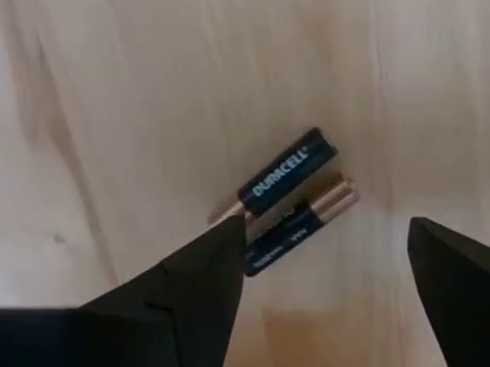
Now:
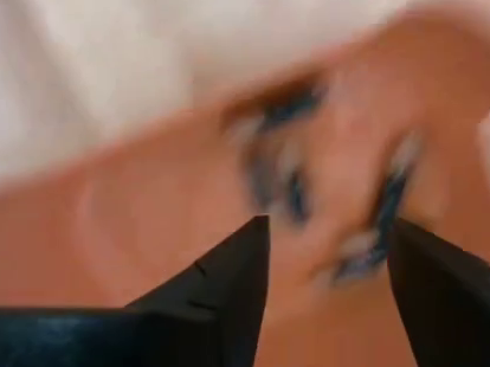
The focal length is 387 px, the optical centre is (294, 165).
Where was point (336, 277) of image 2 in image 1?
out of view
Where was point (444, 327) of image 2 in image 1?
on the gripper
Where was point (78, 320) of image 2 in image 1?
on the gripper
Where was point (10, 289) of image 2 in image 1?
out of view
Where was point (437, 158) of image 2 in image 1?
out of view
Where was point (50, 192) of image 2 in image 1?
out of view
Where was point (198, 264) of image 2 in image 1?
on the gripper
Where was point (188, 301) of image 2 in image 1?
on the gripper
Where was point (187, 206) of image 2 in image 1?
out of view
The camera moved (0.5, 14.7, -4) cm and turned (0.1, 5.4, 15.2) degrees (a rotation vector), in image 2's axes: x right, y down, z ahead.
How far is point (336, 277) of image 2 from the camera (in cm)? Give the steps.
In image 1: out of view, so can't triangulate
Depth ≈ 21.7 cm
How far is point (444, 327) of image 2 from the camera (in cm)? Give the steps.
In image 1: it moves with the camera, so can't triangulate
Depth ≈ 7.4 cm
